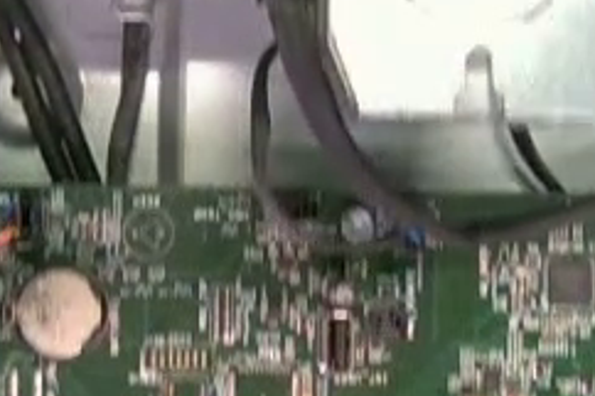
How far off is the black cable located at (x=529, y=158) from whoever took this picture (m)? 0.241 metres.
